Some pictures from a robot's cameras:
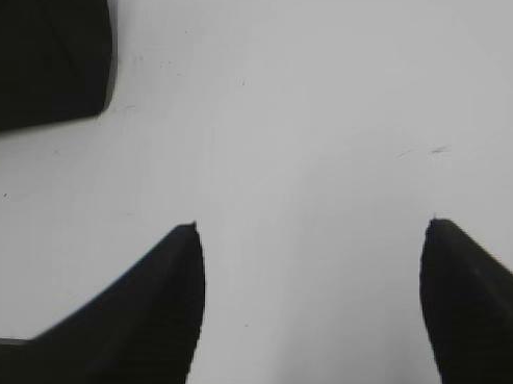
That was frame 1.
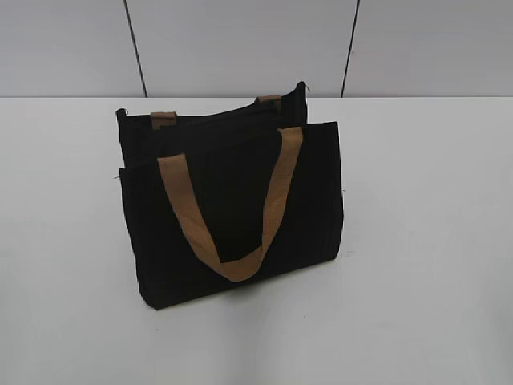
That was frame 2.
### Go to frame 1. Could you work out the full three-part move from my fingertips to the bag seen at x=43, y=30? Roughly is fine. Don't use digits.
eighteen centimetres left, one centimetre up and twenty-five centimetres forward

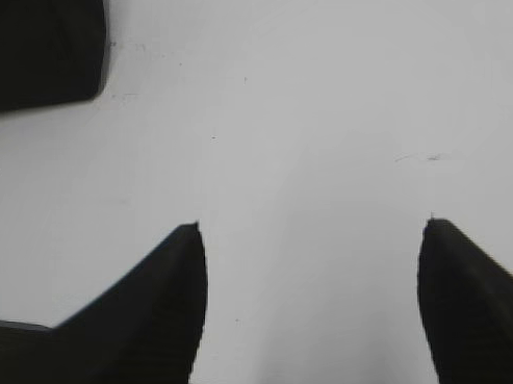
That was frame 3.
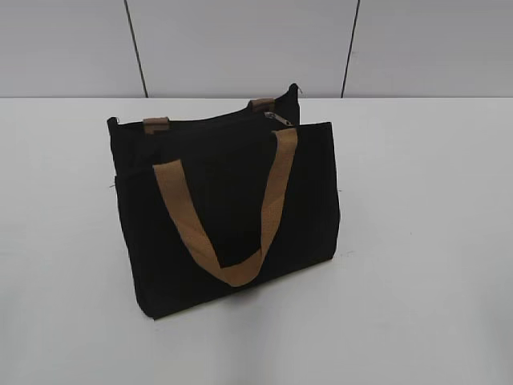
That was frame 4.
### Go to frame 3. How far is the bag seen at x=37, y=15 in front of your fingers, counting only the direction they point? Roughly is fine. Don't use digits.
twenty-five centimetres

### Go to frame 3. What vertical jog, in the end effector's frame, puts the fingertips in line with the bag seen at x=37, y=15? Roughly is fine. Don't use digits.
two centimetres up

